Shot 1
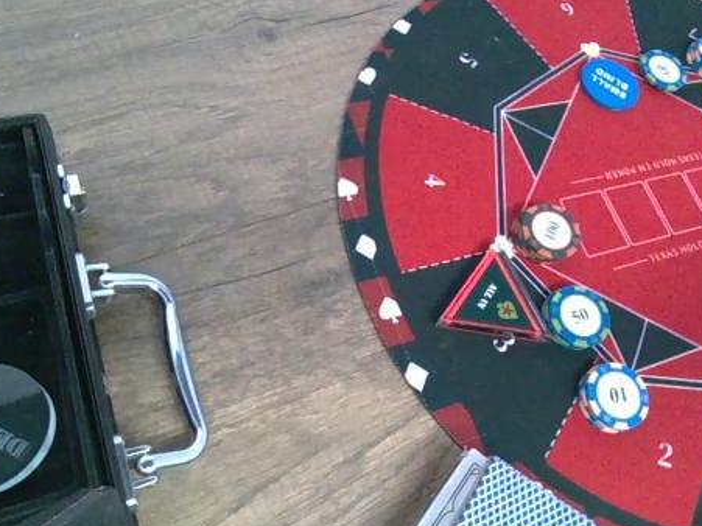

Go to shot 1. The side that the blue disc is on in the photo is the right.
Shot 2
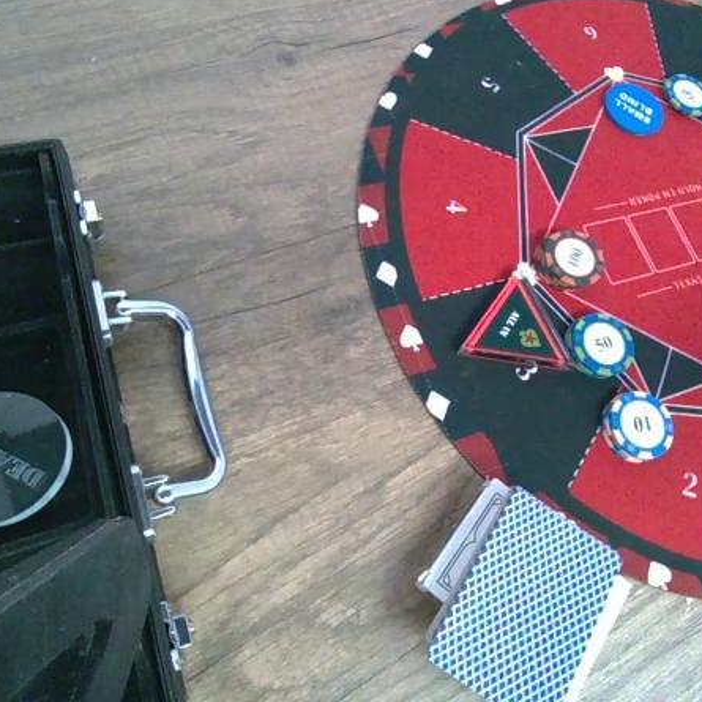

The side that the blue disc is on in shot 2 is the right.
